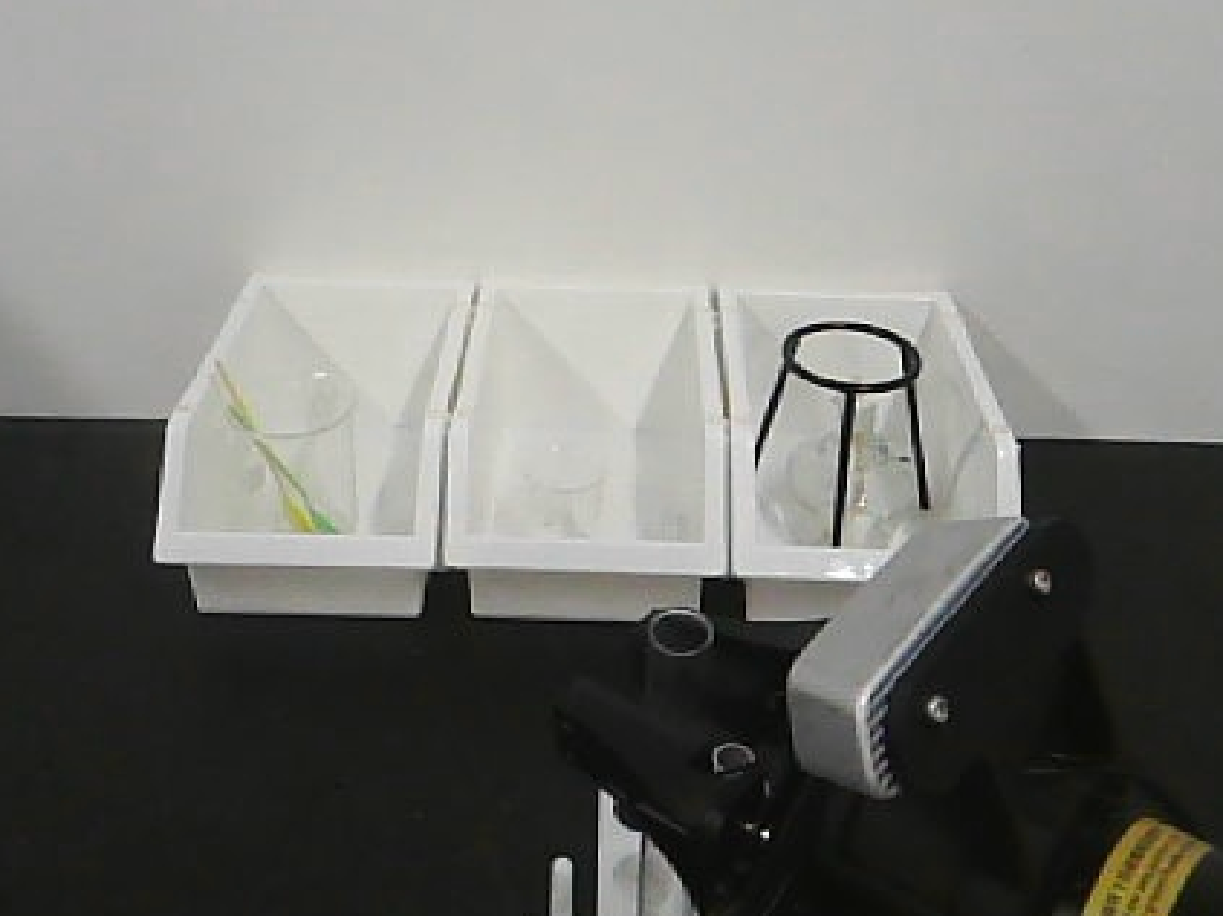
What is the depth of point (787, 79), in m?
0.892
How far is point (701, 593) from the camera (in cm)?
78.9
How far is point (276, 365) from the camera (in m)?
0.969
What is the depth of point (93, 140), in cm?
93.1
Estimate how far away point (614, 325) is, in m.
0.957
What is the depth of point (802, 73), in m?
0.890
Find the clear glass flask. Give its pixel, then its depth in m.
(880, 472), 0.861 m
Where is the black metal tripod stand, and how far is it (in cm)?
(886, 379), 94.7 cm
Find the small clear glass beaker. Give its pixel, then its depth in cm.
(565, 481), 92.7 cm
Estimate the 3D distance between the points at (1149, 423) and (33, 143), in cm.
78.4
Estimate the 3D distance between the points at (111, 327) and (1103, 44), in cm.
68.1
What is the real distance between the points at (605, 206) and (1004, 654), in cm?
65.7
